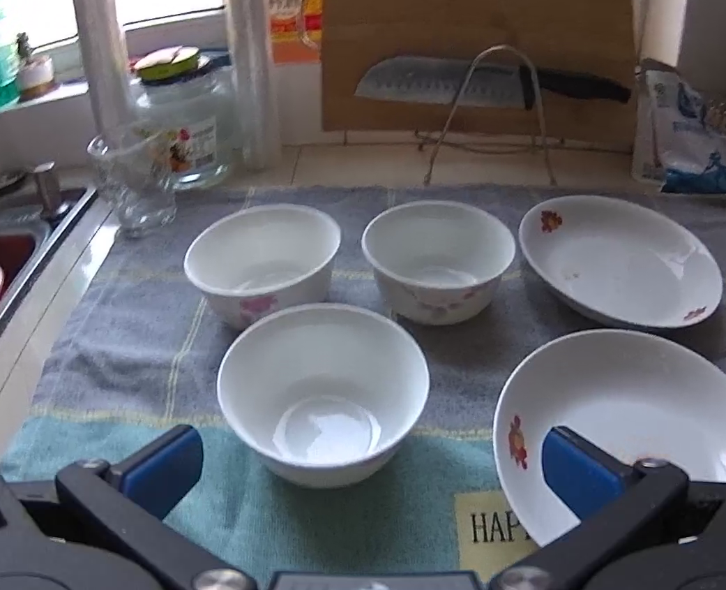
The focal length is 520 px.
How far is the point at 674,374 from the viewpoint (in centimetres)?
30.6

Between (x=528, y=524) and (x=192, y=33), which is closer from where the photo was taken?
(x=528, y=524)

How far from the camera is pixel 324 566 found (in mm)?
244

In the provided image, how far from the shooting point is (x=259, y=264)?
418 millimetres

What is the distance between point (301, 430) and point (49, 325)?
0.269m

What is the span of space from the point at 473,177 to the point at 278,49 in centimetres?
28.3

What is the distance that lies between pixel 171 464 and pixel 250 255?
31.0 centimetres

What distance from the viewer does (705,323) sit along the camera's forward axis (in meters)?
0.374

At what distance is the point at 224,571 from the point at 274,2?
62.0cm

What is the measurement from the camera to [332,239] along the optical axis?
38.4 centimetres

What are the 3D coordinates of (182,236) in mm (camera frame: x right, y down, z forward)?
(-181, -59, 493)

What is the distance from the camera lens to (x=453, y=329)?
0.380 meters

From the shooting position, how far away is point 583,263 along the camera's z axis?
1.421ft

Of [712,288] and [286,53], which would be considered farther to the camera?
[286,53]

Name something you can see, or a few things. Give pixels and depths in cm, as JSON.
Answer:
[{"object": "towel", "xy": [156, 285], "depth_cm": 43.2}]

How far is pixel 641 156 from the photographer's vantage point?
57.6 centimetres

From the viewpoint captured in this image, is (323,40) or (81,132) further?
(81,132)

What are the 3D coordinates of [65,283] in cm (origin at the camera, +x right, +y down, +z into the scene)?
(-29.1, -1.3, 44.7)
